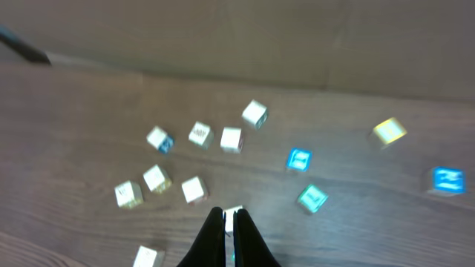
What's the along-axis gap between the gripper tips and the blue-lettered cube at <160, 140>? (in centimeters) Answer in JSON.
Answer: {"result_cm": 30.4}
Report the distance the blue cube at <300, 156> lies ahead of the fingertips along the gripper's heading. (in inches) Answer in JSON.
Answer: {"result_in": 9.4}
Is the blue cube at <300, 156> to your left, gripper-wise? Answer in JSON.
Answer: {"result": false}
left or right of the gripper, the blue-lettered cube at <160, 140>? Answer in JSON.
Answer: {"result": "left"}
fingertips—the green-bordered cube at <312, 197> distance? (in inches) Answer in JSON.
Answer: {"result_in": 10.5}
